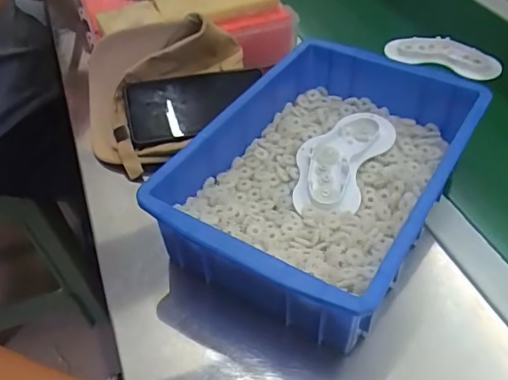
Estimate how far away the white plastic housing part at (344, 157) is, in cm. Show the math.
Opposite edges: (355, 113), (300, 214)
Physical size ≈ 11.3 cm
Size in the image = √((355 − 300)² + (214 − 113)²) = 115 px
Focal length ≈ 500 px
Distance = focal length × physical size / size in the image = 500 × 11.3 / 115 = 49.1 cm
